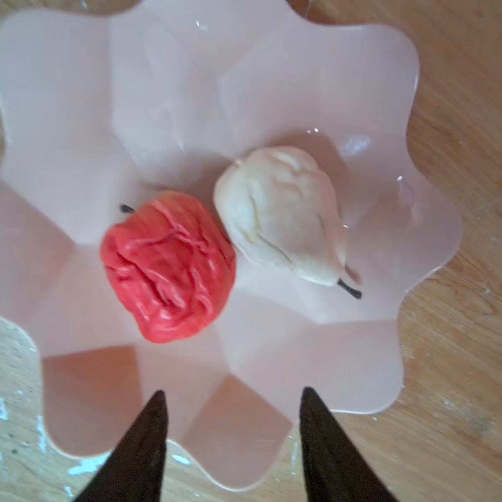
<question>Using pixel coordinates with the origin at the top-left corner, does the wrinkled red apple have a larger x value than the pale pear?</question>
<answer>No.</answer>
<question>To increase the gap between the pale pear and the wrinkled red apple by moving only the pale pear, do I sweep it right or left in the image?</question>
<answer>Right.</answer>
